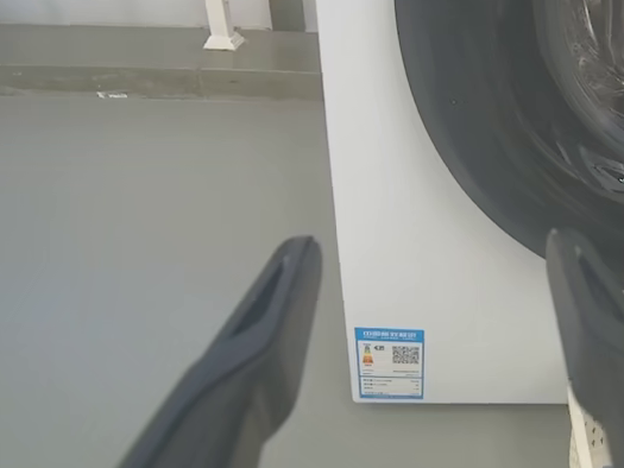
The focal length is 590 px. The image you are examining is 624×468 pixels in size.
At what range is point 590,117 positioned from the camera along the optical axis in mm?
390

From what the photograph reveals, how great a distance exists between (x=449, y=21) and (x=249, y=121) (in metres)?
0.847

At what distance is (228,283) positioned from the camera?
2.673 feet

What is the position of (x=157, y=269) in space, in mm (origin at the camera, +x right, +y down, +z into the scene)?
(-198, 42, 851)

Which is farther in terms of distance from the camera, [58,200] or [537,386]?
[58,200]

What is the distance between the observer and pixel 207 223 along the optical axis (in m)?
0.919

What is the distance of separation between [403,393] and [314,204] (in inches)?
15.25

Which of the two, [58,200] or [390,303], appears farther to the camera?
[58,200]

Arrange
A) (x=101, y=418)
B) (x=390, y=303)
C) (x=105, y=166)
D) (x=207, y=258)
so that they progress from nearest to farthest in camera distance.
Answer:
(x=390, y=303)
(x=101, y=418)
(x=207, y=258)
(x=105, y=166)

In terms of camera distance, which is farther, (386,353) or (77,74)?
(77,74)

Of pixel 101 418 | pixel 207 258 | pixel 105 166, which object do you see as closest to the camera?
pixel 101 418

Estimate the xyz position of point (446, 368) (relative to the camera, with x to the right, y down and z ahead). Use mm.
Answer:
(126, 129, 572)

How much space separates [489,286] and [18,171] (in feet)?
2.812

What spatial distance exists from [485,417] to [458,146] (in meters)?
0.349

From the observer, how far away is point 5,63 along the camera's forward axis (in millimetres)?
1235

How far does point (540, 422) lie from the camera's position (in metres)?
0.599

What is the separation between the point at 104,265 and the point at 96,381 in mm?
196

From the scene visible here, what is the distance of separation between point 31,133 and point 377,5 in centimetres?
97.5

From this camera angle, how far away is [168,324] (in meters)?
0.773

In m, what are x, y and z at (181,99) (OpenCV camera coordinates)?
(-0.261, -0.273, 1.237)

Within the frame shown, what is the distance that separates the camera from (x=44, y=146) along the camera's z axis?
3.720 feet

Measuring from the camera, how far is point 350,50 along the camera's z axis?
1.264 ft

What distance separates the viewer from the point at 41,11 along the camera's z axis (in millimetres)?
1322
